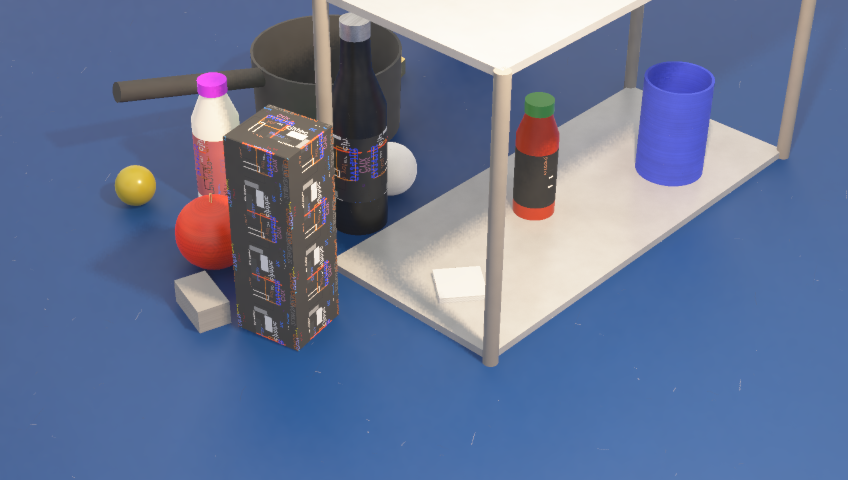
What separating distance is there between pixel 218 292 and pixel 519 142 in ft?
1.110

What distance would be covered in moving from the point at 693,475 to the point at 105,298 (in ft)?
1.917

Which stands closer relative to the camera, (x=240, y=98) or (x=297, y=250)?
(x=297, y=250)

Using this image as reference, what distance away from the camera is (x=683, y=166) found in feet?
5.116

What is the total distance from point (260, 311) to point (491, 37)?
34.1 centimetres

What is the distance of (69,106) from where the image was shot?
1.720 meters

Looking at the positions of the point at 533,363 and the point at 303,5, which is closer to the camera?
the point at 533,363

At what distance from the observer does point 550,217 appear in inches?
59.95

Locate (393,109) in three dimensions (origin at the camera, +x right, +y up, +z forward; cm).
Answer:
(-3.4, 14.7, 164.6)

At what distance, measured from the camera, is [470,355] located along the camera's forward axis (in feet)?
4.432

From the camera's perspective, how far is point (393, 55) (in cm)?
168.2

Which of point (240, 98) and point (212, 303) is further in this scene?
point (240, 98)

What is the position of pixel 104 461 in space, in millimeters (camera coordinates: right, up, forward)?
(-269, -186, 1233)

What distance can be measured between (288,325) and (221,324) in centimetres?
7.9

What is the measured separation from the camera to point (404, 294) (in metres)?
1.413

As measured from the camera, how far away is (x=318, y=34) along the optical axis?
1.306m

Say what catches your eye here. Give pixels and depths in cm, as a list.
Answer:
- box [283, 225]: 127.7 cm

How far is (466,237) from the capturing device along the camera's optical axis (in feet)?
4.895
